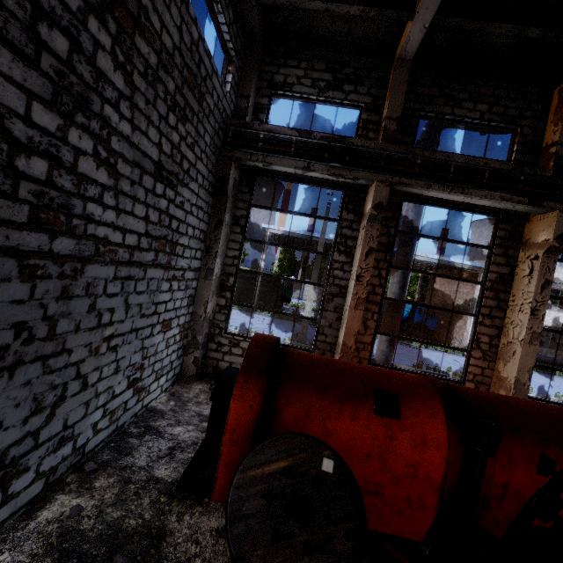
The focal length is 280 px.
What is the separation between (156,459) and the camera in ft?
16.1

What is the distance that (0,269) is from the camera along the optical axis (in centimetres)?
274

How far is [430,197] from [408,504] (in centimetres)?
757

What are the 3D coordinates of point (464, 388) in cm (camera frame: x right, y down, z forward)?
(328, 191, 504)

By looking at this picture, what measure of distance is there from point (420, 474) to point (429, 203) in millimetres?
7070

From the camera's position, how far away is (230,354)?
8820 mm

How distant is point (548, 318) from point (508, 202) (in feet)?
90.7

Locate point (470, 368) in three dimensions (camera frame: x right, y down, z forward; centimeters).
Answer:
(556, 255, 829)

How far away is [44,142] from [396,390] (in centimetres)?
569

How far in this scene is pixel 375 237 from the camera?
768 cm

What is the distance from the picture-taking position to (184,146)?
578cm

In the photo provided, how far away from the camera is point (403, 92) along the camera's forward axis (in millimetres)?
7859

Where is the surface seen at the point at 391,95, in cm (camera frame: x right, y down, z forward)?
(307, -521, 788)

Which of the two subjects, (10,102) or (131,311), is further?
(131,311)

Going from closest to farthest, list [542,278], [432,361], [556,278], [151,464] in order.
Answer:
[151,464]
[542,278]
[432,361]
[556,278]

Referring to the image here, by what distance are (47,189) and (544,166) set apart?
11227 mm

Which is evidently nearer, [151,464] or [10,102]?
[10,102]

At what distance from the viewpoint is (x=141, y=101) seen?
13.9 ft

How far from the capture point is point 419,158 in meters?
7.40

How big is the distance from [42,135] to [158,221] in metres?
2.51

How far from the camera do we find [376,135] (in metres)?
8.42

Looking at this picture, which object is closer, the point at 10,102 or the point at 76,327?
the point at 10,102

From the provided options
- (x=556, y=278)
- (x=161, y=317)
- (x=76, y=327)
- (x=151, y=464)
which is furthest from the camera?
(x=556, y=278)
